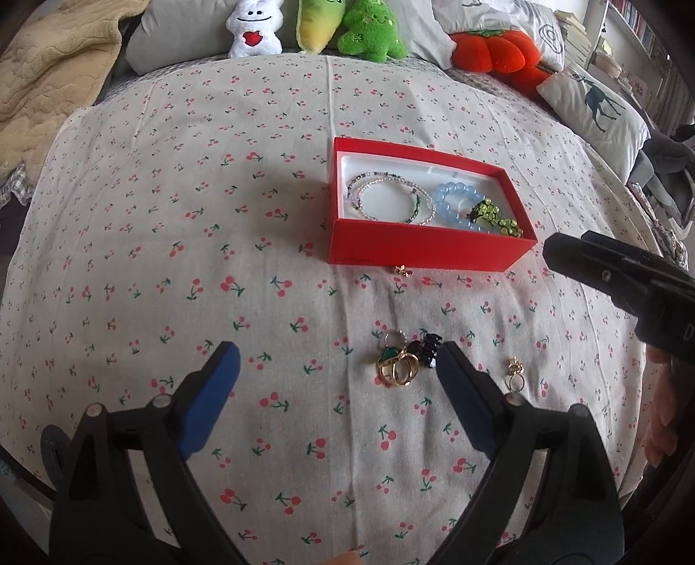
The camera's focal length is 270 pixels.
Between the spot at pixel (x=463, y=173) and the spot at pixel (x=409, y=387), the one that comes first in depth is the spot at pixel (x=409, y=387).
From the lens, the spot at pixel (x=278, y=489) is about 12.1 cm away.
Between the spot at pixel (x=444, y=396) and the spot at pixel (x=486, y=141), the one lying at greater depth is the spot at pixel (x=486, y=141).
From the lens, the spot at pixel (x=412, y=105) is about 32.1 cm away.
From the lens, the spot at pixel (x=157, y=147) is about 25.9 cm away.
